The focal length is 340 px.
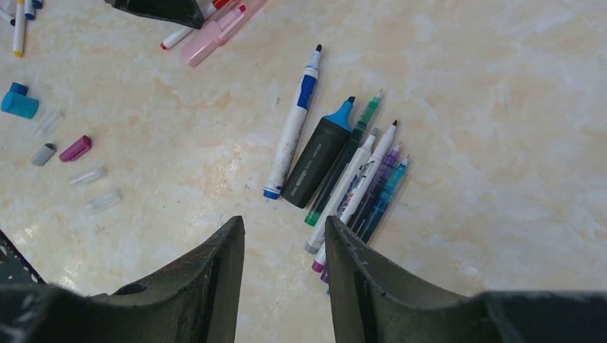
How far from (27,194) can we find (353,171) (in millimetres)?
396

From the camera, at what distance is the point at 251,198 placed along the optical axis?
0.994 ft

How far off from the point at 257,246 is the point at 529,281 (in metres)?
0.20

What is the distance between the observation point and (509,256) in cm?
23.5

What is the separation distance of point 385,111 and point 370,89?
0.02 meters

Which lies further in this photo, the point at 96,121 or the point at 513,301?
the point at 96,121

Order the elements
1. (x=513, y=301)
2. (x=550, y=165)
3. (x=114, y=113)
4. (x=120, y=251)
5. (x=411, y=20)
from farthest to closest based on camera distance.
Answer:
(x=114, y=113)
(x=120, y=251)
(x=411, y=20)
(x=550, y=165)
(x=513, y=301)

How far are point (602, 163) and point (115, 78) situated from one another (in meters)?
0.45

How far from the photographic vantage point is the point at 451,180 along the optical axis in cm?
25.4

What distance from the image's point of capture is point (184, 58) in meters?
0.34

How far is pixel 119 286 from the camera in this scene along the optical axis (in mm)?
334

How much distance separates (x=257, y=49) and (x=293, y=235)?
17.9 centimetres

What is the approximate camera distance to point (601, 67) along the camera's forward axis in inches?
9.29

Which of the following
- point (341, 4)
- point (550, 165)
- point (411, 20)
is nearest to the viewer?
point (550, 165)

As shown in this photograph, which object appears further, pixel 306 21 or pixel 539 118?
pixel 306 21

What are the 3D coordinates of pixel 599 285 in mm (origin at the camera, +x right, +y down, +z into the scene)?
(188, 73, 218)

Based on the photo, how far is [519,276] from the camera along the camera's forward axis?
0.759 ft

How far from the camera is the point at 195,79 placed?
1.125 ft

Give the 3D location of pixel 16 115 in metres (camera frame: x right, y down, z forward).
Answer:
(-0.372, -0.072, 0.426)

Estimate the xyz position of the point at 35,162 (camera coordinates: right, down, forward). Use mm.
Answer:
(-317, -11, 389)

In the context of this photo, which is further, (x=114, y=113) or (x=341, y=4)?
(x=114, y=113)

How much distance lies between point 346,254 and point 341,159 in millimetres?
179

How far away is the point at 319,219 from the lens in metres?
0.27
